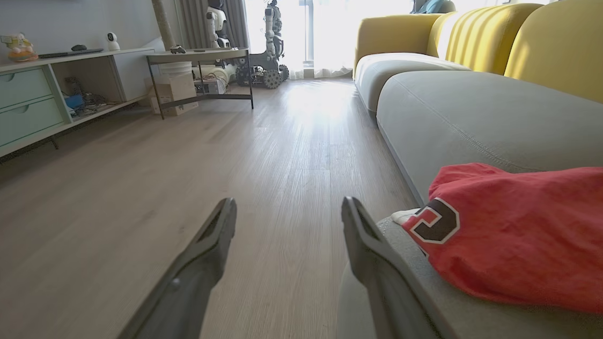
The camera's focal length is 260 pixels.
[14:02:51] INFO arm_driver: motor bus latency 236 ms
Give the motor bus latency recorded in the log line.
The motor bus latency recorded is 236 ms.
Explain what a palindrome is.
A palindrome is a word or phrase that reads the same forwards and backwards, such as "level".
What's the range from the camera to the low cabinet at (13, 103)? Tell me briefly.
In camera coordinates, the low cabinet at (13, 103) has a depth of 1.17 m.
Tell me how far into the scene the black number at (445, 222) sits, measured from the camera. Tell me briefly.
From where the picture was taken, the black number at (445, 222) is about 0.26 m away.
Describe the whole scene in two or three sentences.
This is a living room with a wood-look floor and bright light coming through a window at the far end. A grey sofa with yellow back cushions runs along the right, with a red cloth lying on it. On the left are a low cabinet and a small table, and there is wheeled equipment near the window.
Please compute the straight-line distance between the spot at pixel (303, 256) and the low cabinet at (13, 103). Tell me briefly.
Going straight from the spot at pixel (303, 256) to the low cabinet at (13, 103) covers 1.58 m.
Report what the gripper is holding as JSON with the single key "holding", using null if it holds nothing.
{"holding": null}
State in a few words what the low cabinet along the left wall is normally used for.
Storing and displaying household items
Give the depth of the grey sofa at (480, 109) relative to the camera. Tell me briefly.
The grey sofa at (480, 109) lies at roughly 0.73 m from the camera.
